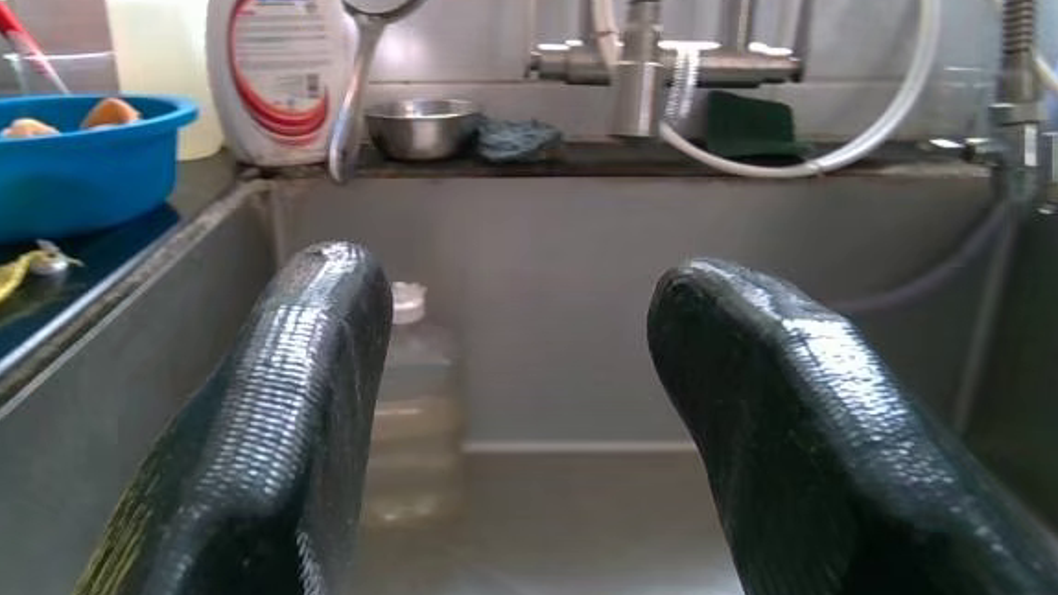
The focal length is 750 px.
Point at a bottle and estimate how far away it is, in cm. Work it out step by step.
Position in the image: (408, 406)
Edge pixels: (407, 525), (434, 324)
Span in the image = √((434 − 407)² + (525 − 324)²) = 203 px
True span ≈ 13.7 cm
Distance = focal length × true span ÷ span in the image = 750 × 13.7 ÷ 203 = 50.6 cm
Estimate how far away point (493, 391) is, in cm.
54.2
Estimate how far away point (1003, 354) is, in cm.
49.9
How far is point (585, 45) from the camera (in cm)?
47.9
